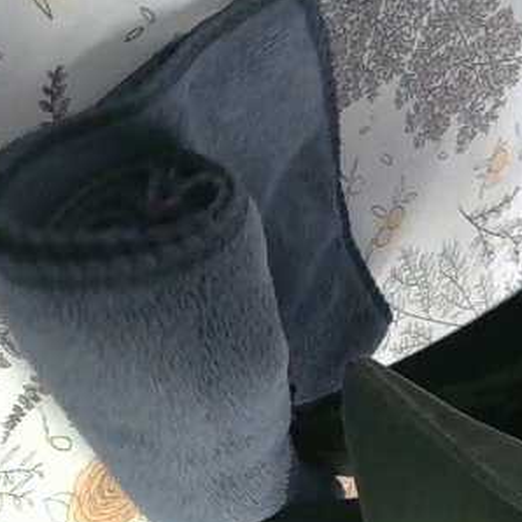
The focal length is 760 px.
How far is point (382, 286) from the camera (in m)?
0.289
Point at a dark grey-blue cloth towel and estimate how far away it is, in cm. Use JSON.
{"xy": [191, 302], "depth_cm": 15.3}
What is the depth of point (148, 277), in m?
0.148
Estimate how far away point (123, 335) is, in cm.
15.5
